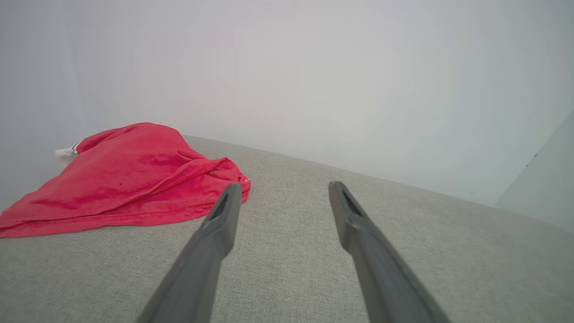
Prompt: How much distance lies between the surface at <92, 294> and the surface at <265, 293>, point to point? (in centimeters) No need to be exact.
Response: About 15 cm apart.

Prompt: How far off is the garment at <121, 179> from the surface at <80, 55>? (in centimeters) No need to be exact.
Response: Somewhere around 59 cm.

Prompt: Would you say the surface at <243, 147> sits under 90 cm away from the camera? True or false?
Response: true

